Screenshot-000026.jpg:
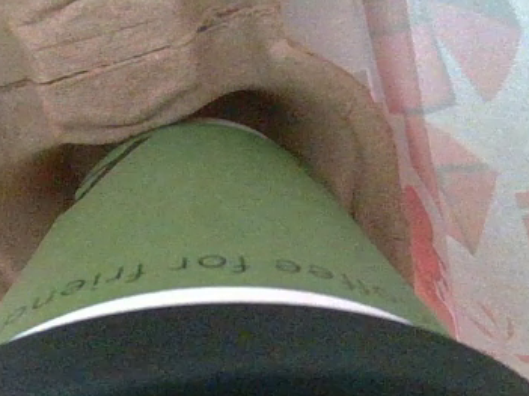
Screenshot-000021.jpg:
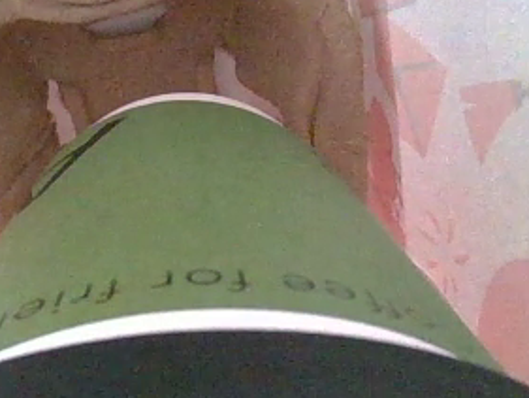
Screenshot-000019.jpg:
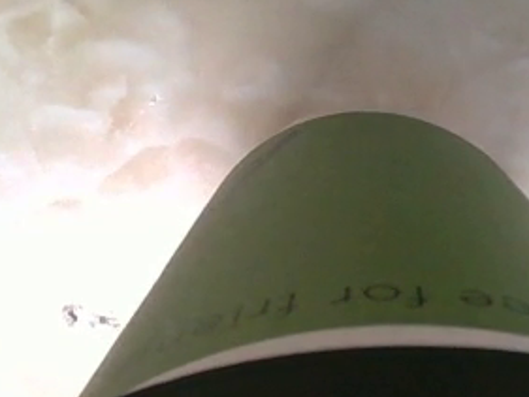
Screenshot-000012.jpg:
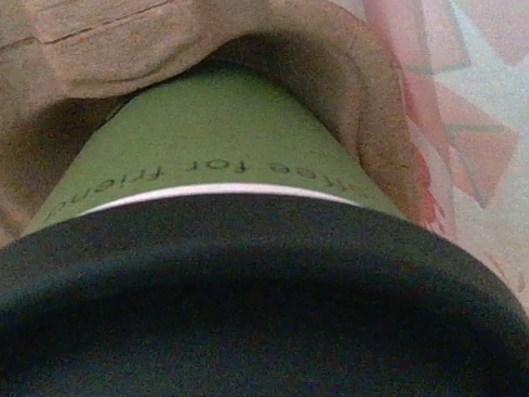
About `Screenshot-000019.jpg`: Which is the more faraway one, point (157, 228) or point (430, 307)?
Point (157, 228)
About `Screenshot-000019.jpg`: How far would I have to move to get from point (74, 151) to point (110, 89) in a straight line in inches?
Around 0.7 inches
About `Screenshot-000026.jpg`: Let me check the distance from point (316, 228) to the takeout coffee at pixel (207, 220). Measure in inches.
Around 0.6 inches
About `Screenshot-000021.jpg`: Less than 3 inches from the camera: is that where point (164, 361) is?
Yes
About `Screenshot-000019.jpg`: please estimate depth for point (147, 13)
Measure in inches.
Around 6.3 inches
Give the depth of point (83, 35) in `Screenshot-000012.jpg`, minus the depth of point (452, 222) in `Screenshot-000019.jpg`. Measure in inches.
0.9 inches
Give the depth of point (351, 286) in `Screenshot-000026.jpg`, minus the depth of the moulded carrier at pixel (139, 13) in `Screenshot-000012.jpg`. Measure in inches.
-1.5 inches
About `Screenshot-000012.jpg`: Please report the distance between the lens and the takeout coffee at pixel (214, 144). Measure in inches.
Around 3.0 inches
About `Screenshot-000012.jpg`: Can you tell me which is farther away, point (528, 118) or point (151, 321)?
Point (528, 118)
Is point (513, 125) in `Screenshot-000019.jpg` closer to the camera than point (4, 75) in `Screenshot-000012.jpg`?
No
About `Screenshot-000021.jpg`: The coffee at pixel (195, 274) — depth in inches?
Around 2.7 inches
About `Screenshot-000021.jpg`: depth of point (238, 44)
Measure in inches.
Around 6.9 inches
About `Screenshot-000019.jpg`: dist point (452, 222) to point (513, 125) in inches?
Around 3.4 inches
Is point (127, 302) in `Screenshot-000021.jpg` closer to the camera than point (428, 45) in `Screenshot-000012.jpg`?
Yes
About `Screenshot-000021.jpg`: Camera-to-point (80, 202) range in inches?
Around 3.7 inches
